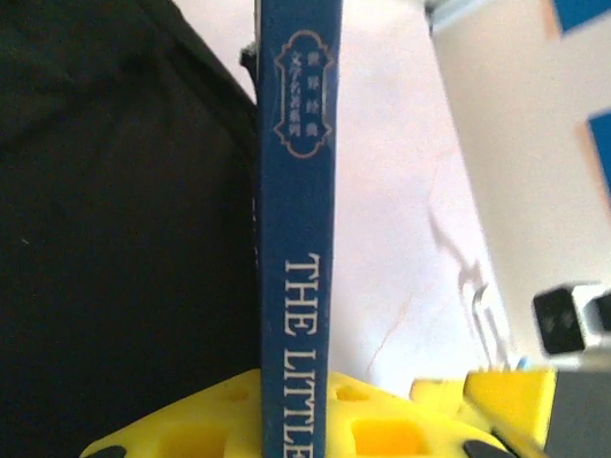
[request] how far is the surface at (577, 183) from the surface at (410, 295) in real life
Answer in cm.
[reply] Around 29.9 centimetres.
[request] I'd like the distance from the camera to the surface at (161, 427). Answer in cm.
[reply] Looks like 6.9 centimetres.
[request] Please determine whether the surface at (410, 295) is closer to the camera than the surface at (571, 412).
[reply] no
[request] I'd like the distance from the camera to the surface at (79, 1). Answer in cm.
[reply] Close to 23.1 centimetres.
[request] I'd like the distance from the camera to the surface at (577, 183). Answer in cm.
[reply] Roughly 59.2 centimetres from the viewpoint.
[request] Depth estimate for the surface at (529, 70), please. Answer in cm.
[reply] Approximately 61.8 centimetres.
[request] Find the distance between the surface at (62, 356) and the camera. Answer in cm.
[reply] About 21.0 centimetres from the camera.
